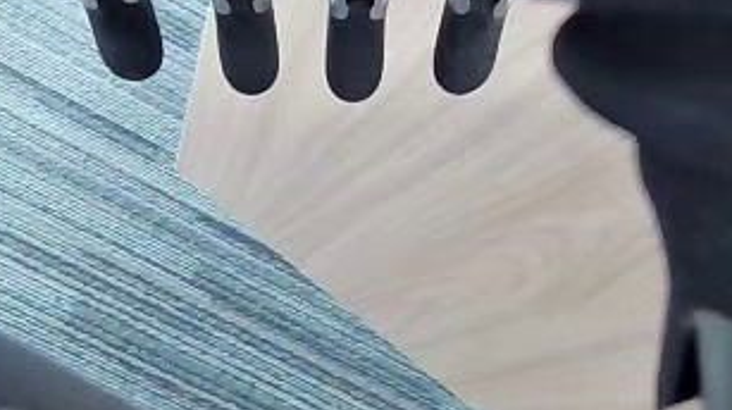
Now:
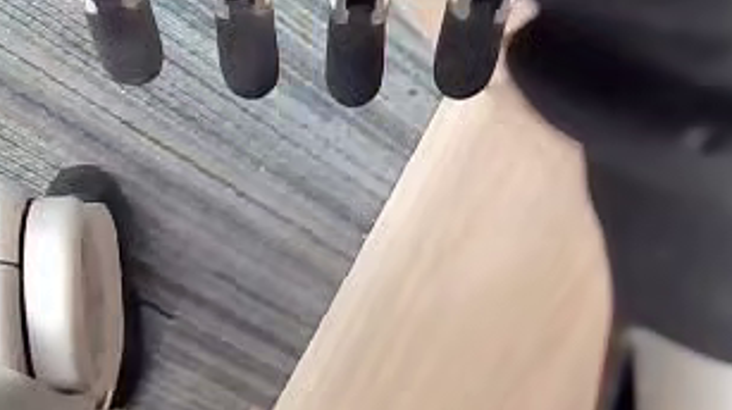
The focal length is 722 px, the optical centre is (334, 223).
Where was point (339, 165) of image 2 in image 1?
out of view
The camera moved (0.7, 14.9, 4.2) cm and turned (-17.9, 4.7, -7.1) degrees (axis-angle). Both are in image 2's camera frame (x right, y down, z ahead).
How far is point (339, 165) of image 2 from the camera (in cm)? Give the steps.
In image 1: out of view, so can't triangulate
Depth by eye ≈ 63.5 cm
